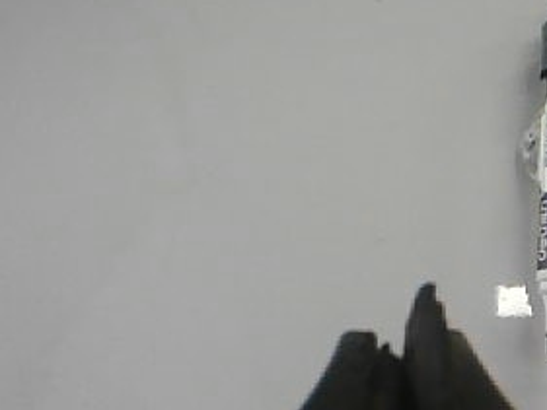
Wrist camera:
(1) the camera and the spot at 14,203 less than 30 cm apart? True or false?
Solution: false
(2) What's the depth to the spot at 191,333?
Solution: 37 cm
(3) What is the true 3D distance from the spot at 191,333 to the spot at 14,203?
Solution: 9 cm
